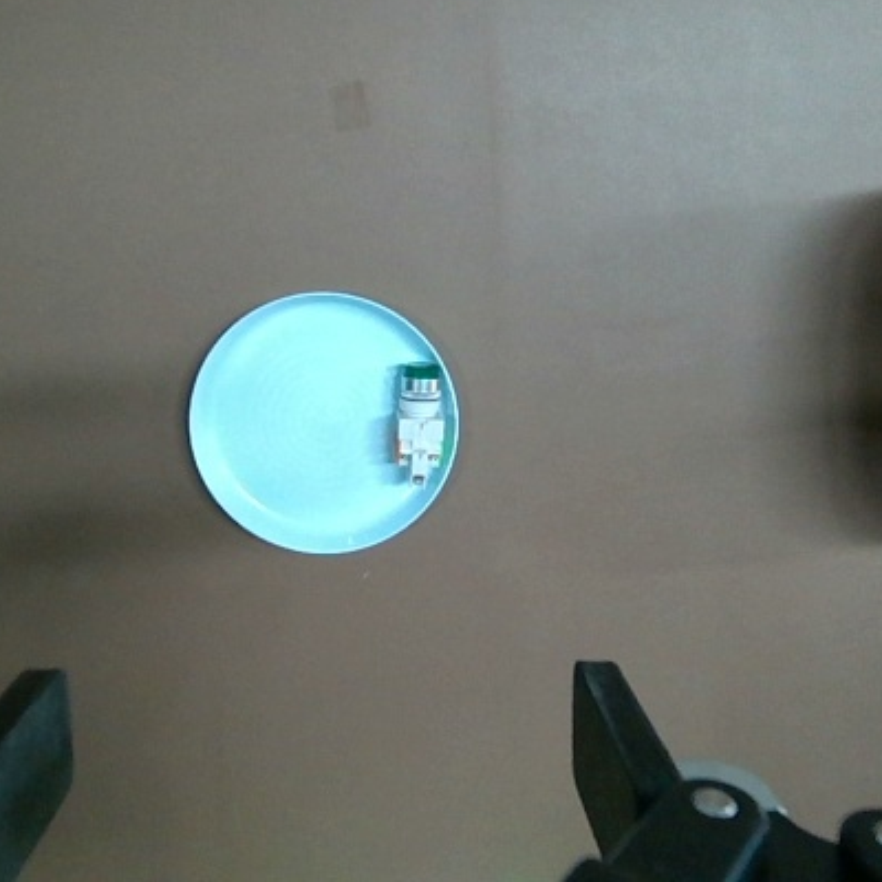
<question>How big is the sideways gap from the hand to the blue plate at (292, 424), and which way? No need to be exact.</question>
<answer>2 inches left</answer>
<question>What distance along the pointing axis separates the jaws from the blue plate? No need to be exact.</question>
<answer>17 inches</answer>
